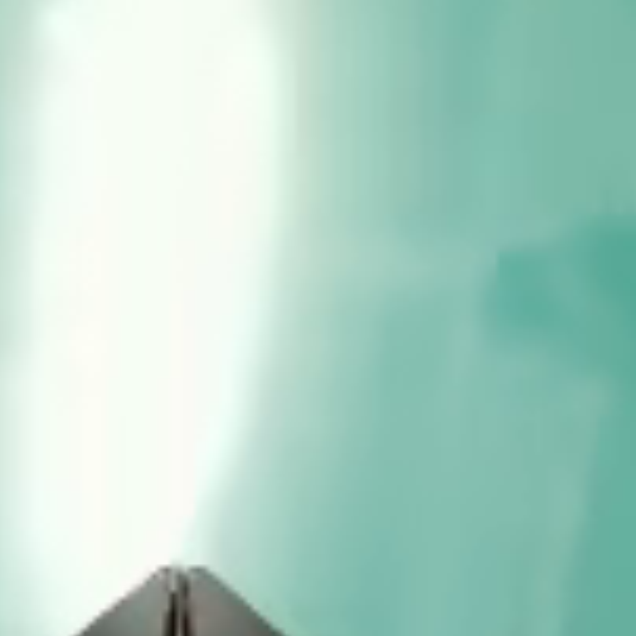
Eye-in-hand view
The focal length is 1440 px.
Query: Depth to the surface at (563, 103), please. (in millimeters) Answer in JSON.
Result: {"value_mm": 337}
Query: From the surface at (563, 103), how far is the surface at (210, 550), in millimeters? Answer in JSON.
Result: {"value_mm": 139}
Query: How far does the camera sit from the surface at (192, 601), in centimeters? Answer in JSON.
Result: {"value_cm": 15.1}
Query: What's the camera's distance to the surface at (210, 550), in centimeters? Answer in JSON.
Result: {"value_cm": 37.1}
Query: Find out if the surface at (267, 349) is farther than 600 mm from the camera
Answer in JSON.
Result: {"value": false}
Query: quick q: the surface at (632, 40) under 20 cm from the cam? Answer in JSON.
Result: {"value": false}
